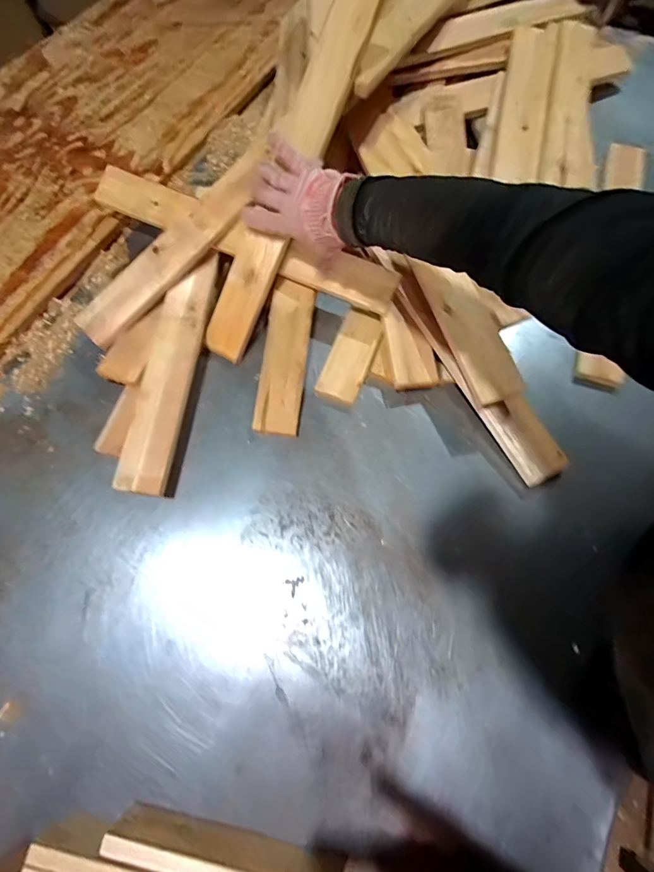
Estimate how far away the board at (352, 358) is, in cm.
57.0
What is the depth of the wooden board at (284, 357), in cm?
56.0
